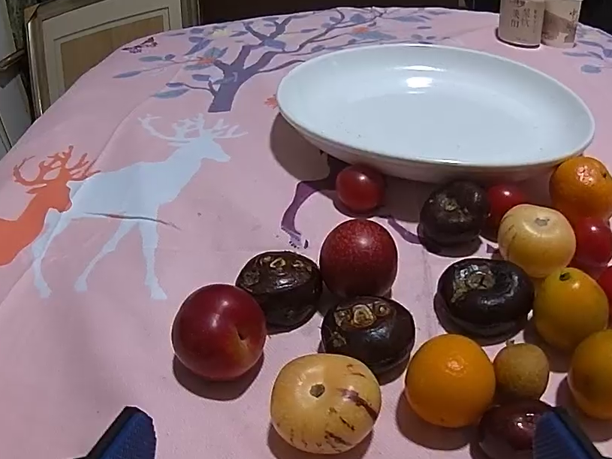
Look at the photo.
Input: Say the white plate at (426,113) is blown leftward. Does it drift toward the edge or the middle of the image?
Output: the middle
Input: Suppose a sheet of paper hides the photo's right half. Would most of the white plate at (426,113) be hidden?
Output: yes
